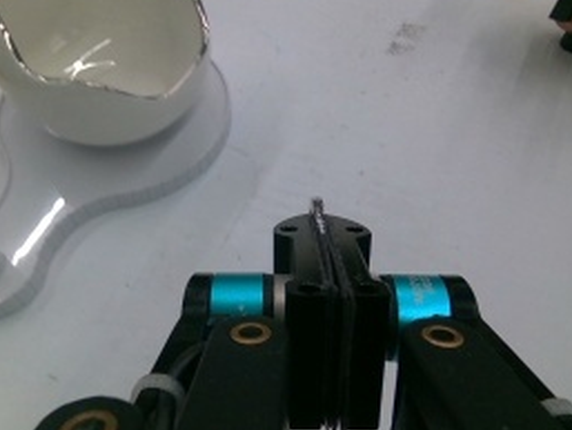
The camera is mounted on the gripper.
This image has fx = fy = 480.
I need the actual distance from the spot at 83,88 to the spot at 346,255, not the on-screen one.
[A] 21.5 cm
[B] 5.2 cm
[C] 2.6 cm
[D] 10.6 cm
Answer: A
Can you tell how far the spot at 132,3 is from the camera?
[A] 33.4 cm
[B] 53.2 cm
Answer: A
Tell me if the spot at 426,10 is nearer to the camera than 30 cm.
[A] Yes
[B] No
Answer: B
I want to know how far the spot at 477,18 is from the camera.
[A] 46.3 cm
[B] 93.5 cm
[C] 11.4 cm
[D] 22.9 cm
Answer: A
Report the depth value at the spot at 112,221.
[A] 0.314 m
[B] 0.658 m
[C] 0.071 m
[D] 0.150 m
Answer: A
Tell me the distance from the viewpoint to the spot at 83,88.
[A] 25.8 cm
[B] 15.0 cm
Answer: A
